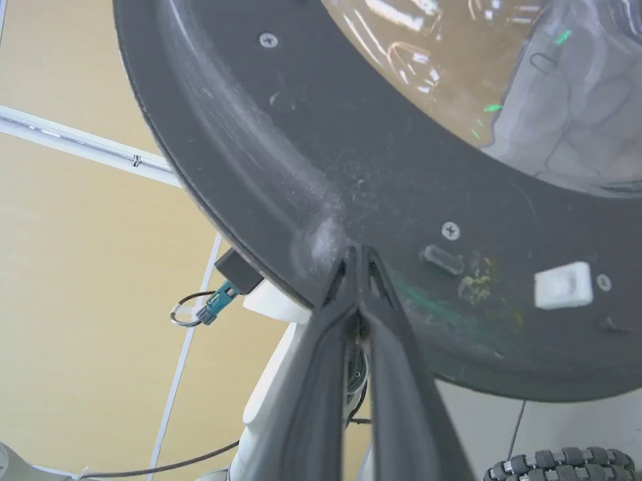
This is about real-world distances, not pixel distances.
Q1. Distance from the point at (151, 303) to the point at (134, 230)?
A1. About 0.185 meters

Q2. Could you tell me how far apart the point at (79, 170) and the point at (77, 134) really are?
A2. About 0.078 meters

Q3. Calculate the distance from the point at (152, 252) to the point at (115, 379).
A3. About 0.365 meters

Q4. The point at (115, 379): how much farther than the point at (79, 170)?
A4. About 0.125 meters

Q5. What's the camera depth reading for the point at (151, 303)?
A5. About 0.845 meters

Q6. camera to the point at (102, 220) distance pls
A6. About 0.793 meters

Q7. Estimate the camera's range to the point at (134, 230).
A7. About 0.802 meters

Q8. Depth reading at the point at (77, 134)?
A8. About 0.750 meters

